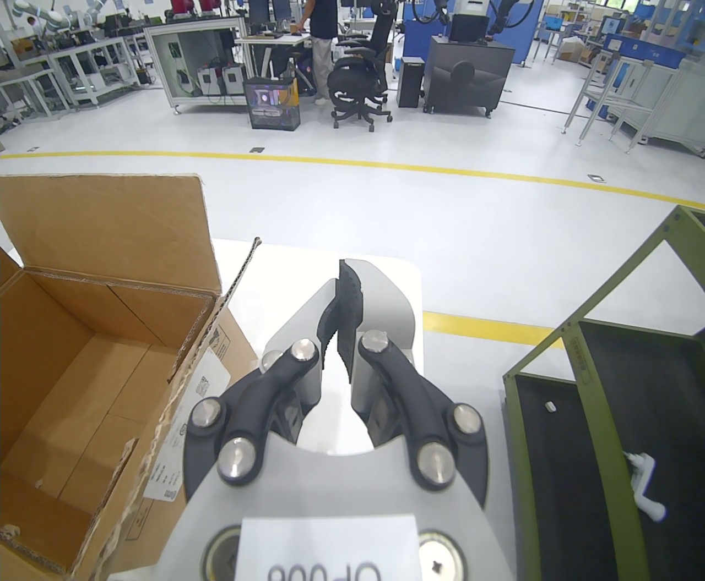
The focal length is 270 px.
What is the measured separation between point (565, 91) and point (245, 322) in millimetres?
5725

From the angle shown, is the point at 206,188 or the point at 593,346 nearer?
the point at 593,346

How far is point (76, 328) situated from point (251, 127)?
2890mm

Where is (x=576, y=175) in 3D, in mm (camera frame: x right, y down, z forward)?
(1948, -877, 2043)

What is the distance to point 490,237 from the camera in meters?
1.55

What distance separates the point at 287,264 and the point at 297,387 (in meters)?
0.47

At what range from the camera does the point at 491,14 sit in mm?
2618

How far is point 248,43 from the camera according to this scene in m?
2.44

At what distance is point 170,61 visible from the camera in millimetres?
2757

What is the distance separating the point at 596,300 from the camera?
1.798 ft

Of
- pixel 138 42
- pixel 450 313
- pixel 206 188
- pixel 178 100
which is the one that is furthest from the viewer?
pixel 138 42

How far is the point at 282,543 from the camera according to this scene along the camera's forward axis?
0.04 m

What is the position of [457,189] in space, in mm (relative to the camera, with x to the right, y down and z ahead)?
(844, -673, 1901)

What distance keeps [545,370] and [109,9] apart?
690.1 centimetres

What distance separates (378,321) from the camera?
96 mm

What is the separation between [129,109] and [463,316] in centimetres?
459.8

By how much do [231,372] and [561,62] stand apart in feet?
27.71

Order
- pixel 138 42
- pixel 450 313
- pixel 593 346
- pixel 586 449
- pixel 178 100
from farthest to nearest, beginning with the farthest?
pixel 138 42 > pixel 178 100 > pixel 450 313 > pixel 586 449 > pixel 593 346

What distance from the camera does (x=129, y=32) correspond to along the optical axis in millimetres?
3678

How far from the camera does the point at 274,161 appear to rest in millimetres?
2211

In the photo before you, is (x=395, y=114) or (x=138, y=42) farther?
(x=138, y=42)

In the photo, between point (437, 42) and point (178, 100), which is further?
point (178, 100)

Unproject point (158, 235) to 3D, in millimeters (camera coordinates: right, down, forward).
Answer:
(-185, -47, 264)
